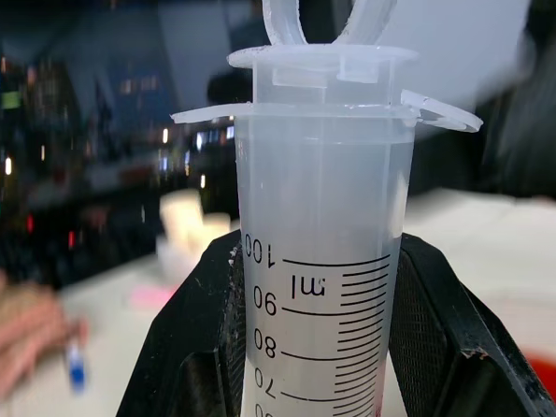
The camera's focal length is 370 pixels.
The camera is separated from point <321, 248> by 6.9 cm.
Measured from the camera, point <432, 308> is 6.4 cm away.
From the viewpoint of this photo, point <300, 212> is 6.8 cm away.
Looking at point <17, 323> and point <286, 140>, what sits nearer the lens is point <286, 140>.
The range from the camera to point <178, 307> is 6.6 cm.
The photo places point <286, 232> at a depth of 7.1 cm.
